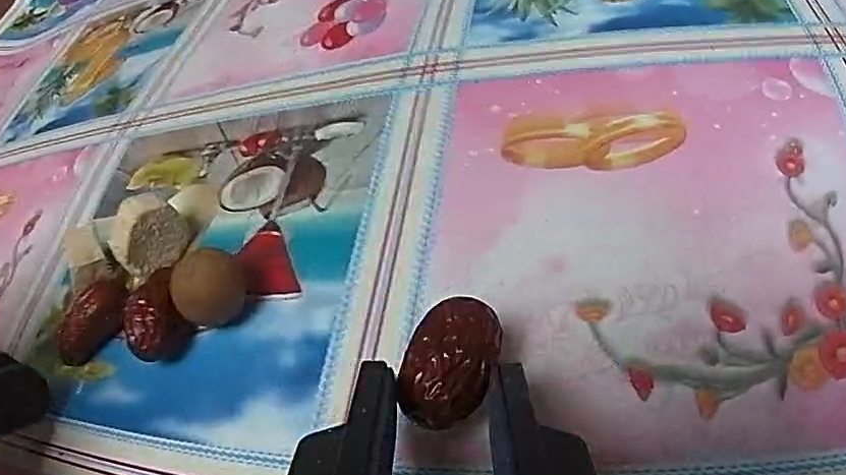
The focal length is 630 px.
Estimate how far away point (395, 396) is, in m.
0.114
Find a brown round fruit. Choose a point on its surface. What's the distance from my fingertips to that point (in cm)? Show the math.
Where the fingertips would meet: pixel (446, 390), depth ~ 12.9 cm
Brown round fruit: pixel (207, 281), depth ~ 15.9 cm
Forward = object depth - fingertip depth = 15.9 - 12.9 = 3.0 cm
Right of the fingertips ~ -6.4 cm
Down from the fingertips ~ -2.0 cm
Straight-line distance = sqrt(forward**2 + right**2 + down**2) = sqrt(3.0**2 + (-6.4)**2 + (-2.0)**2) = 7.3 cm
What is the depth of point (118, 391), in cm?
16.1
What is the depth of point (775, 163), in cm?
15.2
